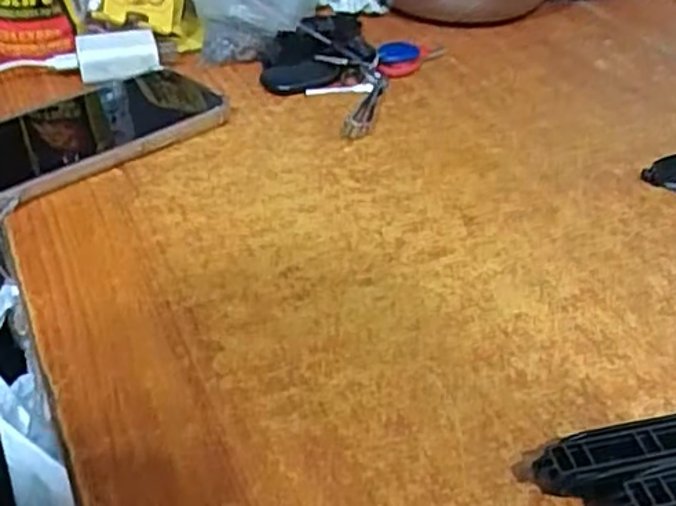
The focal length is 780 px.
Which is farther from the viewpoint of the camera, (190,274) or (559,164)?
(559,164)

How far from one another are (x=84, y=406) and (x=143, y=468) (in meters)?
0.040

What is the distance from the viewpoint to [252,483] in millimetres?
283

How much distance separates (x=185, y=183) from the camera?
0.446m

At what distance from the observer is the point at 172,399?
318 millimetres

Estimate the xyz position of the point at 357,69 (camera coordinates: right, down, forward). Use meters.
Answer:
(0.014, -0.129, 0.545)

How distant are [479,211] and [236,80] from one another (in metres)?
0.221

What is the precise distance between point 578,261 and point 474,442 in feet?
0.426

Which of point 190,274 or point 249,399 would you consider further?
point 190,274

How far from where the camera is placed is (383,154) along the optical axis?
1.540ft

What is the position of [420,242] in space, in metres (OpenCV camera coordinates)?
(0.043, -0.005, 0.399)

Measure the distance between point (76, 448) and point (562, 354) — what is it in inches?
7.95

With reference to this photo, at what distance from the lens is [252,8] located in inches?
21.26

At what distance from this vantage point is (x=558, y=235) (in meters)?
0.402

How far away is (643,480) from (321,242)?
0.649ft

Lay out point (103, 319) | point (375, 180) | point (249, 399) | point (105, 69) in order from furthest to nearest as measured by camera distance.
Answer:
point (105, 69), point (375, 180), point (103, 319), point (249, 399)

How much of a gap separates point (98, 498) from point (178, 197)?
0.630 feet

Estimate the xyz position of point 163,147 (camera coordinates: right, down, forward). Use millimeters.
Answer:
(-104, -63, 469)

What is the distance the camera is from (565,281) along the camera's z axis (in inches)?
14.66

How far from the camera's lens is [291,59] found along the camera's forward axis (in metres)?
0.551

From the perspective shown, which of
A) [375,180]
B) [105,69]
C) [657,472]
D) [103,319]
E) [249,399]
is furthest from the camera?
[105,69]

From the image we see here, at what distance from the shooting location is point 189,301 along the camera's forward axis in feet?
1.194

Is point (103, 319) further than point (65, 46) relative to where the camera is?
No
